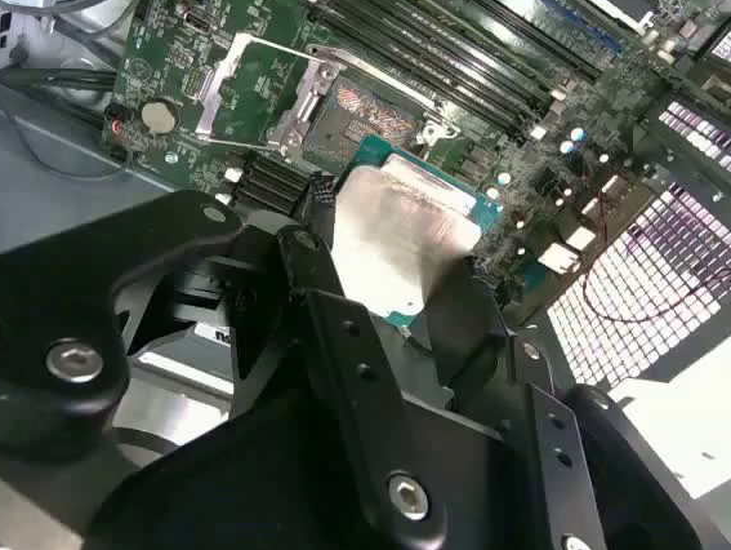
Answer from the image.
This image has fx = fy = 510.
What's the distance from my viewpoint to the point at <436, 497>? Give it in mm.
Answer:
The depth is 64 mm.
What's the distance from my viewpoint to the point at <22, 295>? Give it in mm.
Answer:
The depth is 63 mm.
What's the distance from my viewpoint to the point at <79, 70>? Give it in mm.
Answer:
The depth is 305 mm.
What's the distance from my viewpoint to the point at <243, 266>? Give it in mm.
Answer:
The depth is 103 mm.
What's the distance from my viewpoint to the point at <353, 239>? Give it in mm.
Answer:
The depth is 143 mm.
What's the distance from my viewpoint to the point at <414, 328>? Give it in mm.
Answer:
The depth is 358 mm.
